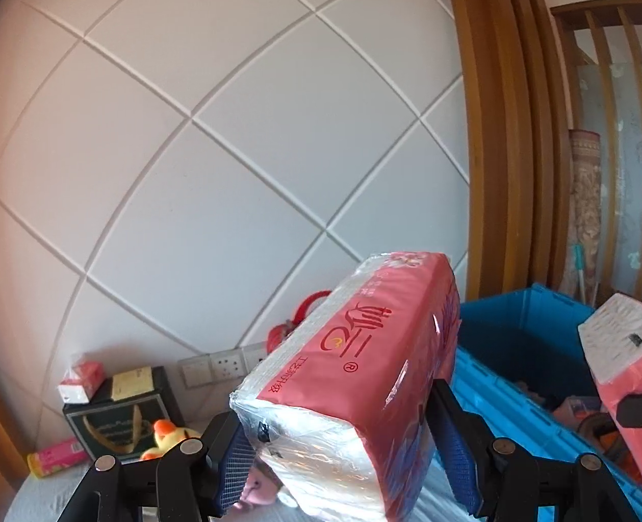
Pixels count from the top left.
Pixel (429,493) nearer to the lens than pixel (425,244)? (Y/N) Answer: Y
Pixel (376,508) nearer to the lens than pixel (517,454)? (Y/N) Answer: N
Pixel (594,418) nearer to the lens than pixel (541,425)? (Y/N) Answer: N
Pixel (555,80) is how far from the camera, in mm? Answer: 761mm
